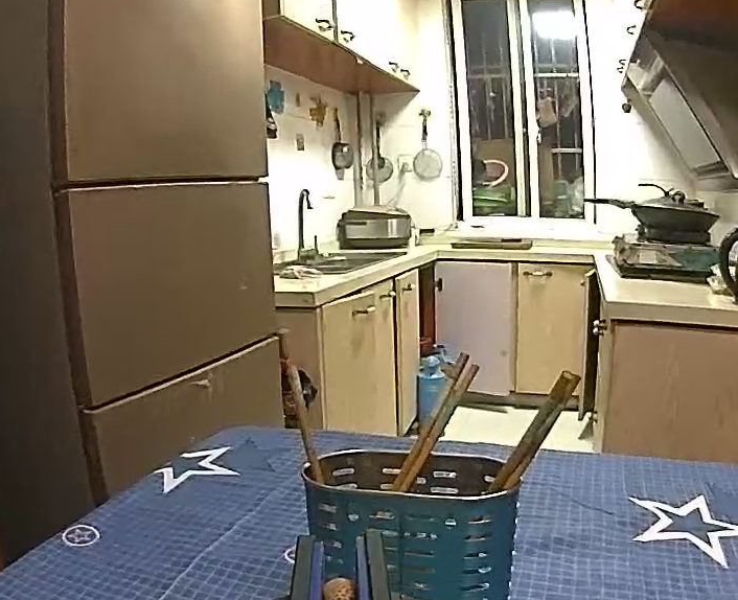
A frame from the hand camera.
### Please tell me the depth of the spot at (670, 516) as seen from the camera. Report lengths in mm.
Around 614 mm.

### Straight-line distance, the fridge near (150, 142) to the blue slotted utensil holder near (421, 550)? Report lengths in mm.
It's about 864 mm.

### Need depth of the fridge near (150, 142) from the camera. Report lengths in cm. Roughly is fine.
103 cm.

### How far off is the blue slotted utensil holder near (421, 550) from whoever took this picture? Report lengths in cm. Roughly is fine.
It's roughly 41 cm from the lens.

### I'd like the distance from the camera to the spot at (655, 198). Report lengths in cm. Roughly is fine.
233 cm from the camera.

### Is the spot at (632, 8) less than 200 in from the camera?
Yes

